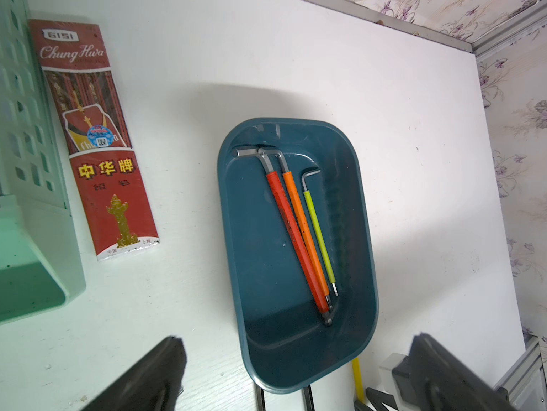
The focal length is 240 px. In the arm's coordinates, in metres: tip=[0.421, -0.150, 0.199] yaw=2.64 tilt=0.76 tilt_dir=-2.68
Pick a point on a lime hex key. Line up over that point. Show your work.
Lime hex key: pixel (319, 237)
Where the gripper would land: (214, 281)
Offset right in the picture ≈ 0.132 m
Offset up in the picture ≈ 0.047 m
Picture right, in the arm's axes = (cos(yaw), sin(yaw)) = (cos(2.64), sin(2.64)) = (-0.877, 0.481)
Picture up, in the arm's axes = (-sin(yaw), cos(yaw)) = (-0.481, -0.877)
Move = offset right × picture right + offset up × picture up = 0.132 × (-0.877, 0.481) + 0.047 × (-0.481, -0.877) = (-0.138, 0.022) m
Target = tip + move = (0.421, -0.150) + (-0.138, 0.022) = (0.283, -0.128) m
Distance to move = √((-0.138)² + 0.022²) = 0.140 m
Lined up already (within 0.02 m)? 0.140 ≥ 0.02, so no
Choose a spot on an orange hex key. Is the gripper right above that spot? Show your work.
Orange hex key: pixel (303, 222)
Where the gripper would land: (214, 281)
Offset right in the picture ≈ 0.106 m
Offset up in the picture ≈ 0.065 m
Picture right, in the arm's axes = (cos(yaw), sin(yaw)) = (cos(2.64), sin(2.64)) = (-0.877, 0.481)
Picture up, in the arm's axes = (-sin(yaw), cos(yaw)) = (-0.481, -0.877)
Move = offset right × picture right + offset up × picture up = 0.106 × (-0.877, 0.481) + 0.065 × (-0.481, -0.877) = (-0.124, -0.006) m
Target = tip + move = (0.421, -0.150) + (-0.124, -0.006) = (0.297, -0.156) m
Distance to move = √((-0.124)² + (-0.006)²) = 0.124 m
Lined up (within 0.02 m)? 0.124 ≥ 0.02, so no
